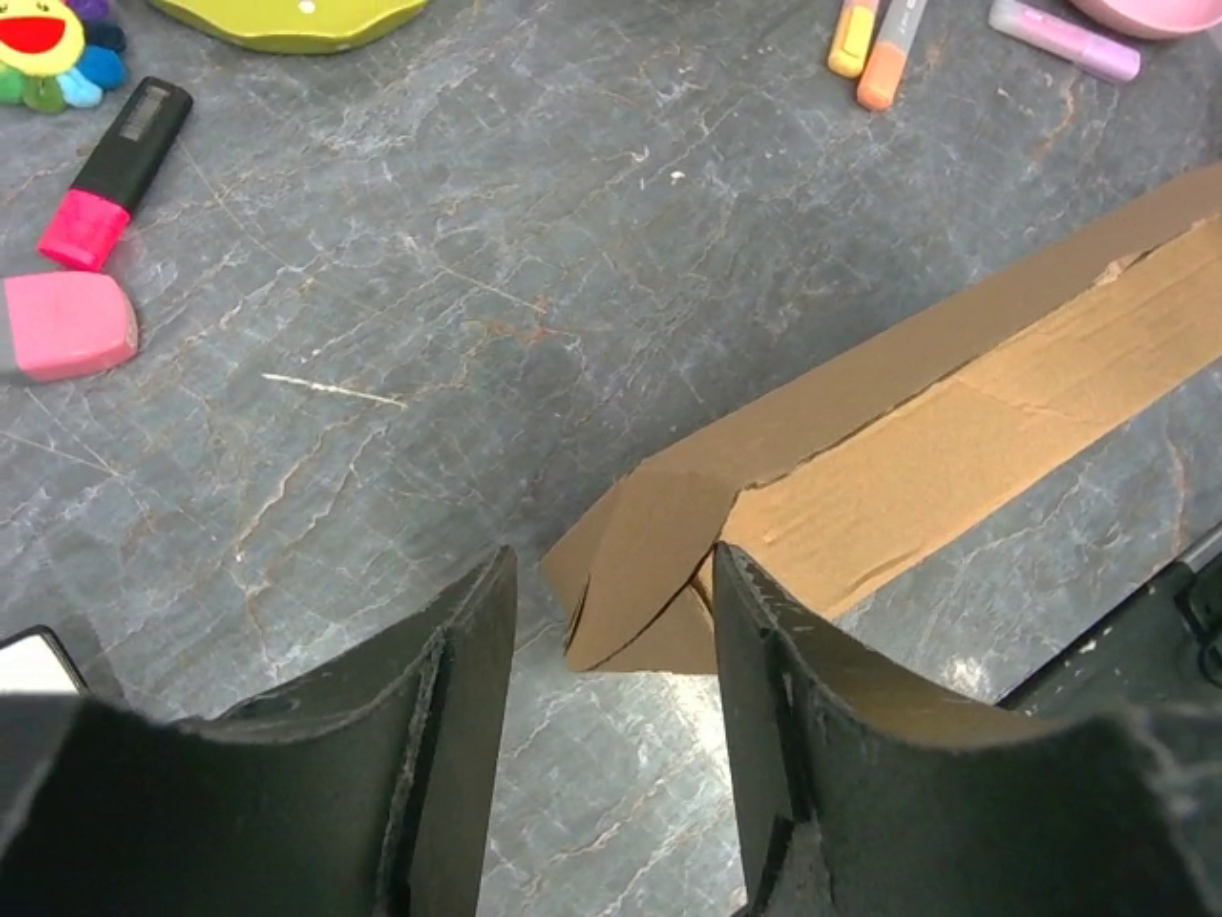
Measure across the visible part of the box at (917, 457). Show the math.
True size ≈ 6.9 cm
Edge pixels: (857, 346), (958, 534)
Size in the image = √((958 - 857)² + (534 - 346)²) = 213 px
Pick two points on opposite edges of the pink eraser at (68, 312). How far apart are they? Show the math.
True size ≈ 4.6 cm
Edge pixels: (68, 272), (68, 377)
Size in the image = 377 - 272 = 105 px
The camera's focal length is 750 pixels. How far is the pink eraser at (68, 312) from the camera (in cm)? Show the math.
Distance from the camera = focal length × true size / size in the image = 750 × 4.6 / 105 = 32.9 cm
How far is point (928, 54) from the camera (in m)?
0.513
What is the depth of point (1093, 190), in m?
0.521
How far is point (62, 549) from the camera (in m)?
0.317
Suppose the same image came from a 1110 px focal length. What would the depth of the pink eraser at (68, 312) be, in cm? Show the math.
Distance from the camera = focal length × true size / size in the image = 1110 × 4.6 / 105 = 48.6 cm
